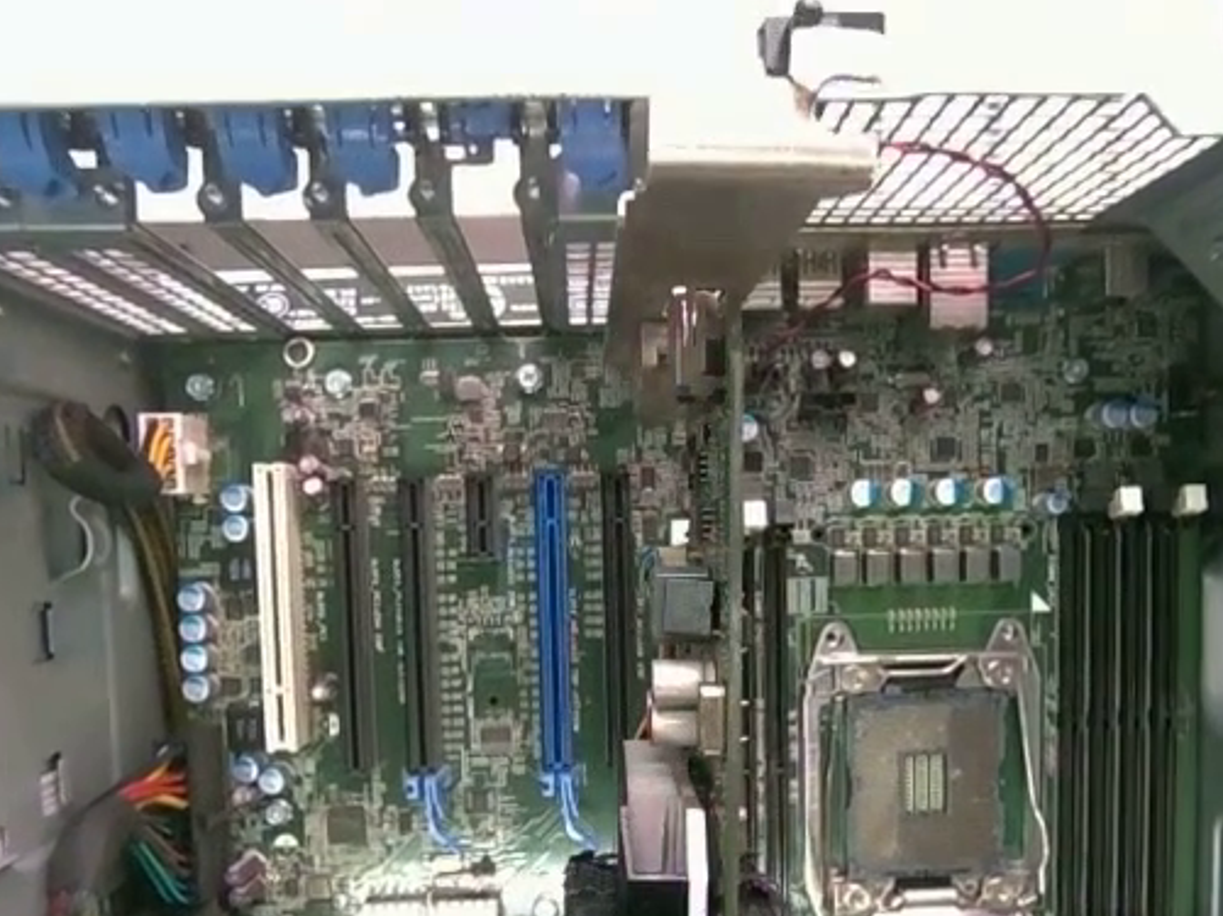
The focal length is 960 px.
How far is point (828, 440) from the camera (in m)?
0.298
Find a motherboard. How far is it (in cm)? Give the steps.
Position in the image: (440, 570)
Endpoints: (189, 645), (1195, 652)
Span in the image = sqrt((1195 - 189)**2 + (652 - 645)**2) = 1006 px
Physical span ~ 31.5 cm
Depth = focal length * physical span / span in the image = 960 * 31.5 / 1006 = 30.1 cm
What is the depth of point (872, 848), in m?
0.303
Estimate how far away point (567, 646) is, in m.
0.296
